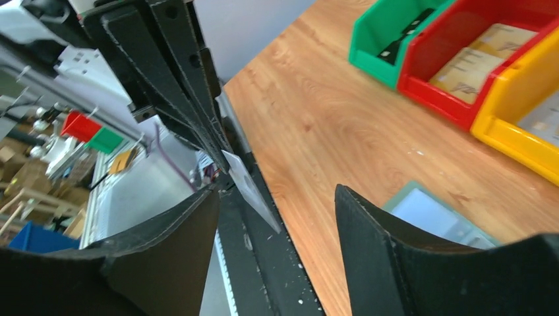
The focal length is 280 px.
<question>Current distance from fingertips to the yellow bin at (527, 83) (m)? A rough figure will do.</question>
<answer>0.30 m</answer>
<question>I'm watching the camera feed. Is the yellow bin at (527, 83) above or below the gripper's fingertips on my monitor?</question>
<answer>above</answer>
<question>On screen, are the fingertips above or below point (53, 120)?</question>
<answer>below</answer>
